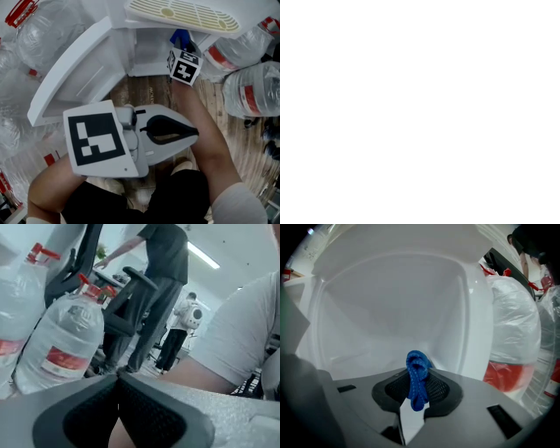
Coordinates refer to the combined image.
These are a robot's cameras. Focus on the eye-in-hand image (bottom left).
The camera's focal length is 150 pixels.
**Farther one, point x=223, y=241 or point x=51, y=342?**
point x=223, y=241

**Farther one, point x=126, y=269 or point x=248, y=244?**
point x=248, y=244

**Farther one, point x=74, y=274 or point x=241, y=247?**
point x=241, y=247

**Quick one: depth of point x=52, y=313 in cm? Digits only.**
46.3

